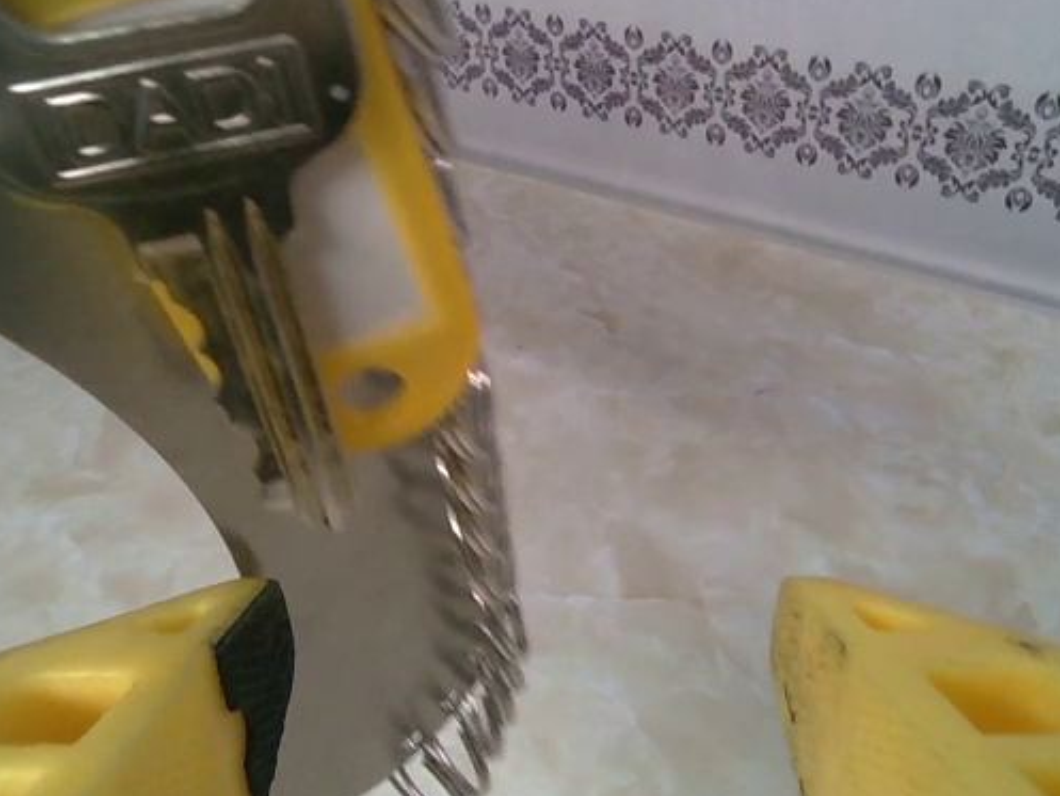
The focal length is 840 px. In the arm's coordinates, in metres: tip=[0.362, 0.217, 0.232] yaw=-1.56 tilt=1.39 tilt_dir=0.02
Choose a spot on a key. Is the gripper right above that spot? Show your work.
Key: at (165, 112)
Where the gripper would land: below the image
Gap right in the image ≈ -0.026 m
Gap up in the image ≈ 0.011 m
Image right, in the arm's axes = (cos(yaw), sin(yaw)) = (cos(-1.56), sin(-1.56)) = (0.011, -1.000)
Image up, in the arm's axes = (-sin(yaw), cos(yaw)) = (1.000, 0.011)
Move = gap right × image right + gap up × image up = -0.026 × (0.011, -1.000) + 0.011 × (1.000, 0.011) = (0.011, 0.026) m
Target = tip + move = (0.362, 0.217) + (0.011, 0.026) = (0.373, 0.243) m
Distance to move = √(0.011² + 0.026²) = 0.028 m
Lined up (within 0.02 m)? 0.028 ≥ 0.02, so no
